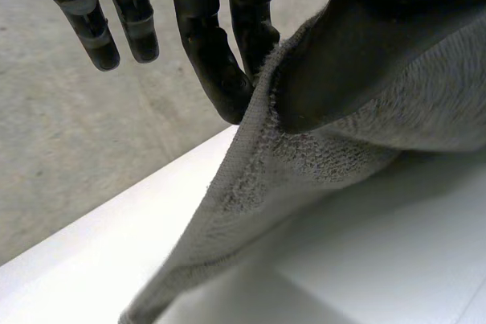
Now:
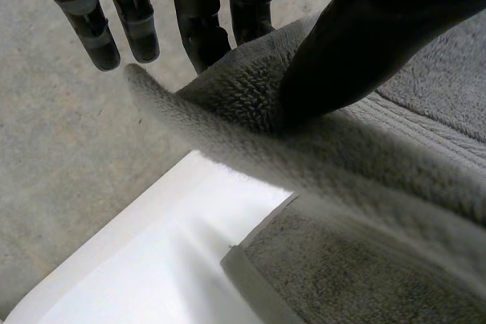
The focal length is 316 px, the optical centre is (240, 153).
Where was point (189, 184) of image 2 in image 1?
[64, 255]
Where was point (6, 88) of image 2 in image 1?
out of view
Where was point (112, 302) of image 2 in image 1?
out of view
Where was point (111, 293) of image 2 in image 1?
out of view
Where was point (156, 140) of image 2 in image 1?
[54, 194]
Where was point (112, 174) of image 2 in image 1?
out of view
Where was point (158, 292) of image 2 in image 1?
out of view
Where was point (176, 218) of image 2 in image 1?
[25, 299]
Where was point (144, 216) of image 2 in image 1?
[6, 285]
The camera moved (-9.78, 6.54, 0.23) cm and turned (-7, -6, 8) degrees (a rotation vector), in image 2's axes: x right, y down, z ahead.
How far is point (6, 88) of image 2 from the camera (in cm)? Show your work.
Same point in image 1: out of view, so can't triangulate
Estimated depth ≈ 46.2 cm
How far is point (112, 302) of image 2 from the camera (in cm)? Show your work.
Same point in image 1: out of view, so can't triangulate
Estimated depth ≈ 30.7 cm
